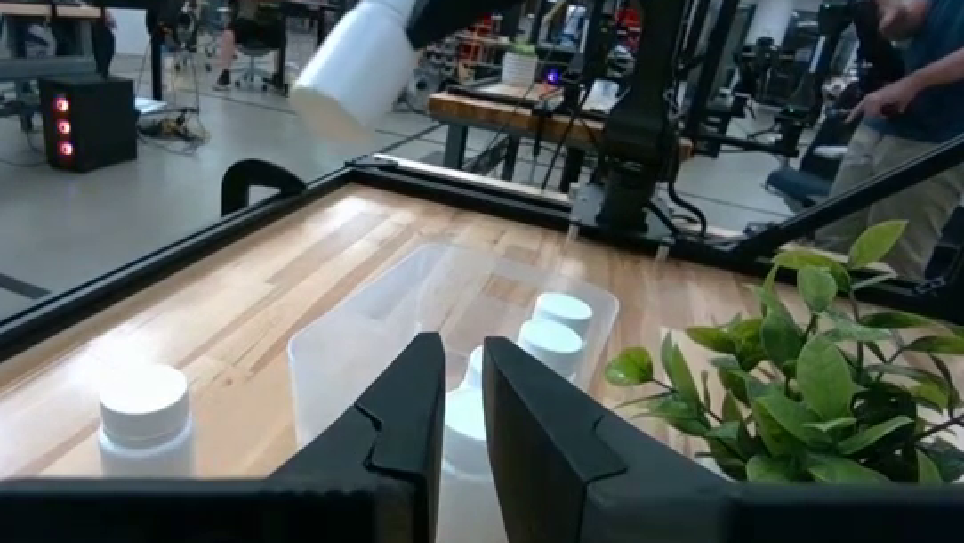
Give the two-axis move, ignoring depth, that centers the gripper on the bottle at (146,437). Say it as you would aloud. five inches left, four inches down
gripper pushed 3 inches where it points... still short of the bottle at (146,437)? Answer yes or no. yes
